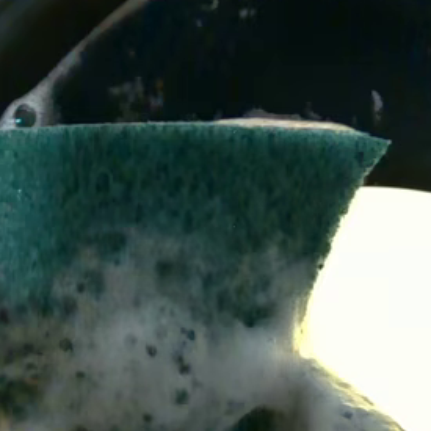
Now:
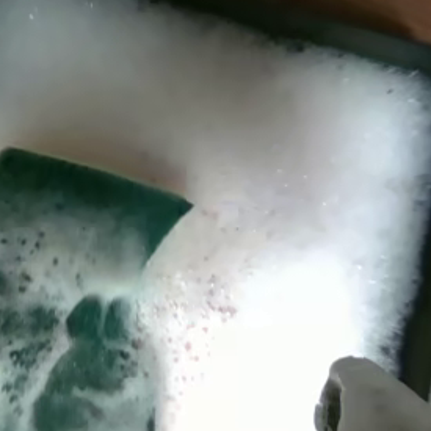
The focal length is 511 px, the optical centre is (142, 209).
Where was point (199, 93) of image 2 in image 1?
out of view
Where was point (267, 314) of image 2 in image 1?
out of view
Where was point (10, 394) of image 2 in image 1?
out of view
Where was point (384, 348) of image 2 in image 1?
out of view
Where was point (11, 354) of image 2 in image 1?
out of view
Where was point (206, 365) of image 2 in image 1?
out of view
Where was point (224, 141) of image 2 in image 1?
out of view
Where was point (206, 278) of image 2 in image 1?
out of view
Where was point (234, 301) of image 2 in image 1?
out of view
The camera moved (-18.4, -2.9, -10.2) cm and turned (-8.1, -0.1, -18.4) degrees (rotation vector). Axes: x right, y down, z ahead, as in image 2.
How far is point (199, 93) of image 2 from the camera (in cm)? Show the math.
Match in image 1: out of view, so can't triangulate
Estimated depth ≈ 18.3 cm
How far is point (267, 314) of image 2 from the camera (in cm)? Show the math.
Match in image 1: out of view, so can't triangulate
Estimated depth ≈ 19.2 cm
